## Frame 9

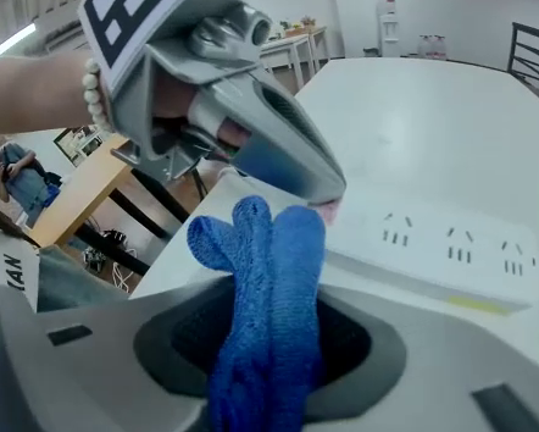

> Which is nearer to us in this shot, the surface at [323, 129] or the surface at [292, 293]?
The surface at [292, 293].
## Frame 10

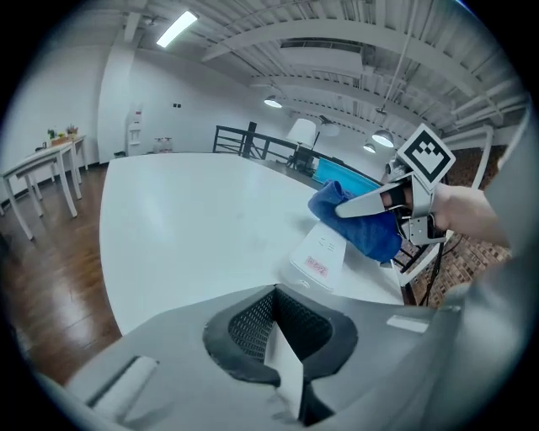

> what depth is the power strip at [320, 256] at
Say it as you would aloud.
One hundred thirty-six millimetres.
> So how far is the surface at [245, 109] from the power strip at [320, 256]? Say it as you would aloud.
Four thousand eight hundred ninety-one millimetres.
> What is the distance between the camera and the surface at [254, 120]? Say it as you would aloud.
Three thousand eight hundred fifteen millimetres.
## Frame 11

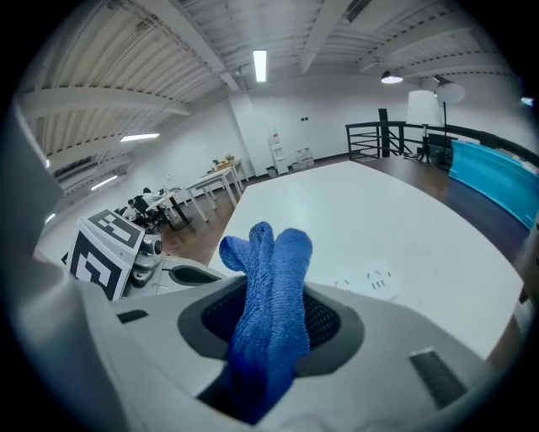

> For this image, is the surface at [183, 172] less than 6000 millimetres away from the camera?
Yes.
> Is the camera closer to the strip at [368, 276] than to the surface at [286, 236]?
No.
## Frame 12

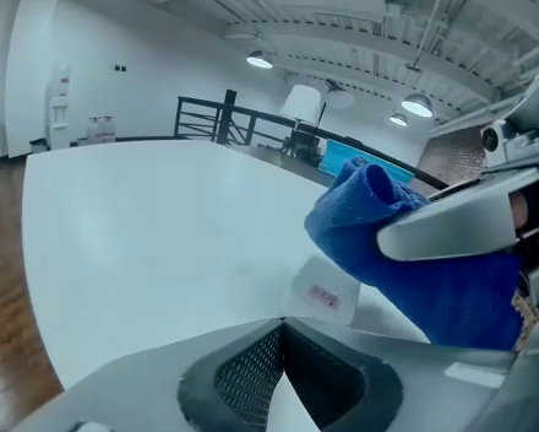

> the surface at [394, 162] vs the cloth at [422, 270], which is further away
The surface at [394, 162].
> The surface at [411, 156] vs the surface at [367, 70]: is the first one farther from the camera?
Yes.
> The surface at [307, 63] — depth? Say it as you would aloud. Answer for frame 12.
Three thousand six hundred twenty-five millimetres.
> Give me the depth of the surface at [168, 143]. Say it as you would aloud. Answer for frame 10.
Two thousand three hundred seventy-two millimetres.
